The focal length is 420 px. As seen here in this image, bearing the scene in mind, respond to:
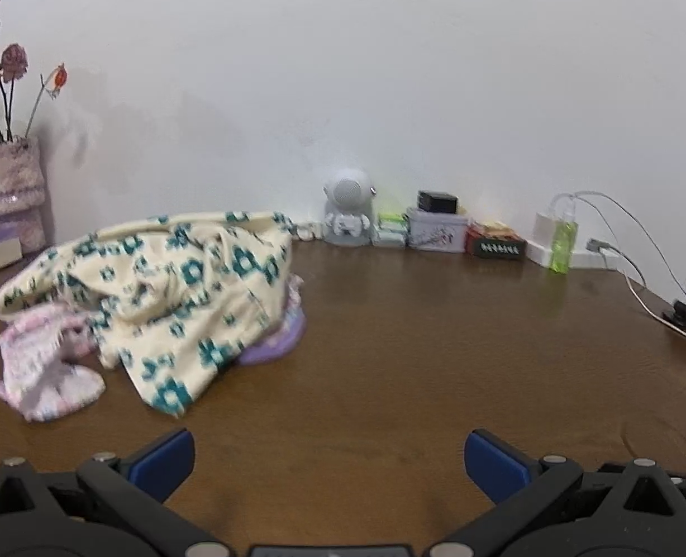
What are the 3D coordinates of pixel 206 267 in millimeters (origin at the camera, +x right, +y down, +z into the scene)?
(-115, -11, 341)

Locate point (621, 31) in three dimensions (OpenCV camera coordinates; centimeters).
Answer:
(58.7, -55.4, 62.5)

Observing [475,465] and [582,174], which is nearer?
[475,465]

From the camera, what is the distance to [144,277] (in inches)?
12.73

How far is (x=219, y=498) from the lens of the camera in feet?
0.648

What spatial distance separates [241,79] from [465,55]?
400 millimetres

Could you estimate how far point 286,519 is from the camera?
0.618ft

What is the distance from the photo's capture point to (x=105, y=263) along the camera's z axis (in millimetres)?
340

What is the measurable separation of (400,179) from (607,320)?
42.6 cm

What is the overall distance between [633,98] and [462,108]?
410 millimetres

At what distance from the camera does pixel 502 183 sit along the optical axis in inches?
29.06

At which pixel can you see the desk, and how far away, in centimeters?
(415, 353), 36.6 centimeters

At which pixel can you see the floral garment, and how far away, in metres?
[176, 289], 0.340 metres

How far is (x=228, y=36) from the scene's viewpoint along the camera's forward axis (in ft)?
2.097

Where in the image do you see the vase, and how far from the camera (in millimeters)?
[15,190], 594 millimeters

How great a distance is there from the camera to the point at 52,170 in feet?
2.244

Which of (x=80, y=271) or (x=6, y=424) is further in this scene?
(x=80, y=271)

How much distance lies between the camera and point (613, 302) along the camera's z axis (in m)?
0.531

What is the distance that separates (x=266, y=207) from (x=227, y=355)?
18.55 inches

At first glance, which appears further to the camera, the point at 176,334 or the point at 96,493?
the point at 176,334
